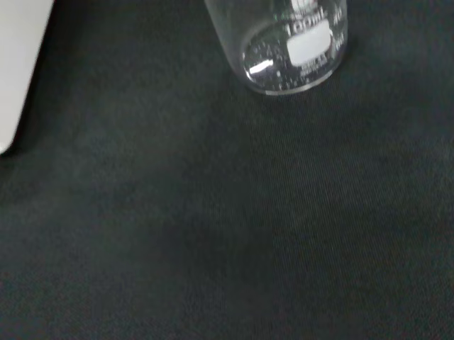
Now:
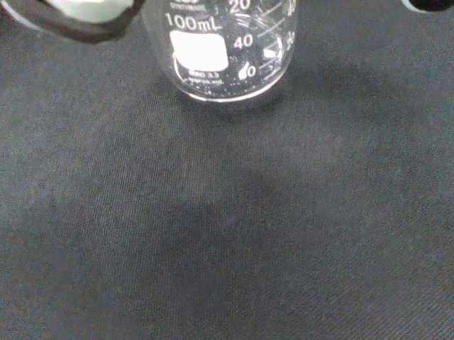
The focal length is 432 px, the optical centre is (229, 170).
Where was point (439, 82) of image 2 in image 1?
out of view
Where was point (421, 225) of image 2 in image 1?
out of view
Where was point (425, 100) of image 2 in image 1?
out of view
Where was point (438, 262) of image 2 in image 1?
out of view
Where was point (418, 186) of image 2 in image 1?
out of view
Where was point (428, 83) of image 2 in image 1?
out of view
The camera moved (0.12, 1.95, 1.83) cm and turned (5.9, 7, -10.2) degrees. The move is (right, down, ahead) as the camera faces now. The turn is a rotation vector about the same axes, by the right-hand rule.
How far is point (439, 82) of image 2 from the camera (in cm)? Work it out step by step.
In image 1: out of view, so can't triangulate
Depth ≈ 15.2 cm
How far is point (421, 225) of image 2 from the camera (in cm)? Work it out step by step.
In image 1: out of view, so can't triangulate
Depth ≈ 12.1 cm
